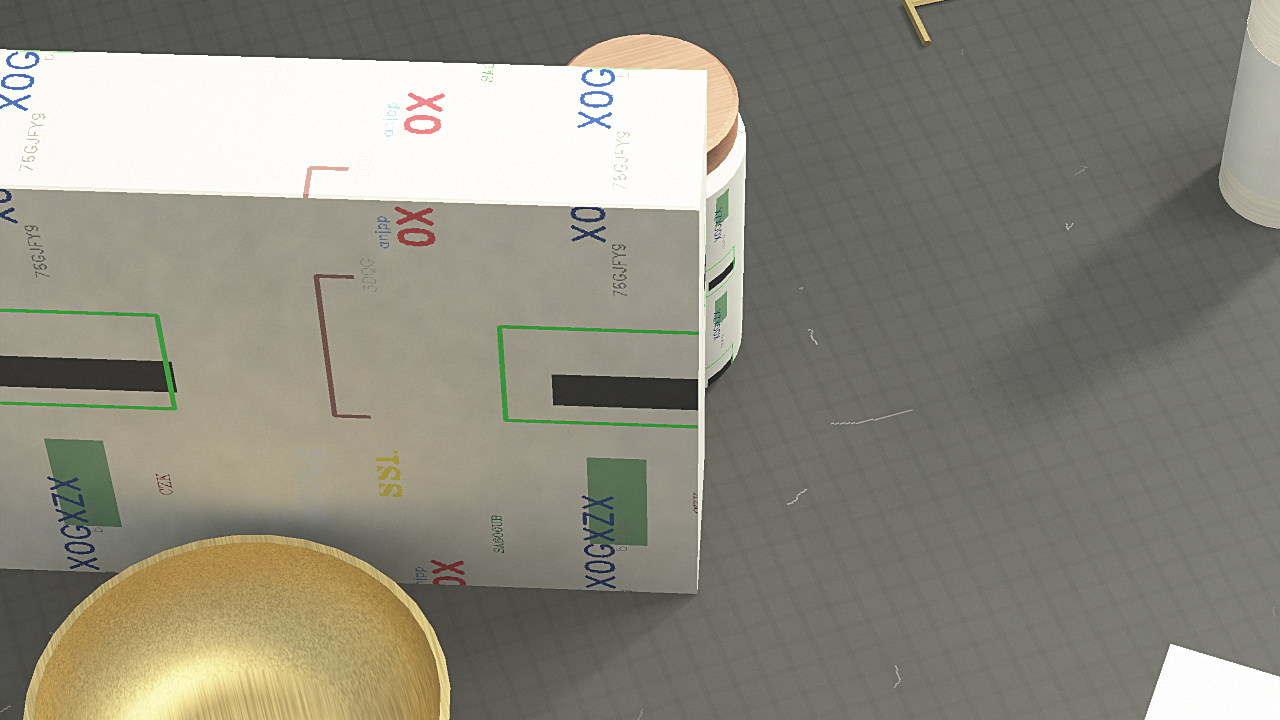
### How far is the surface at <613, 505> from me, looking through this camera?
approximately 104.6 centimetres

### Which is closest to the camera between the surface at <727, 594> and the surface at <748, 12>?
the surface at <727, 594>

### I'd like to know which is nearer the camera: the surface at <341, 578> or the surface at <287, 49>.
the surface at <341, 578>

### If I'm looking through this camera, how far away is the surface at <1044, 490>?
approximately 110.8 centimetres

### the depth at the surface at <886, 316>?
approximately 115.9 centimetres

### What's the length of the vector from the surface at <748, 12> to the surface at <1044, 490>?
approximately 25.3 centimetres

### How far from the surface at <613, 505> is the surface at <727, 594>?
approximately 6.1 centimetres

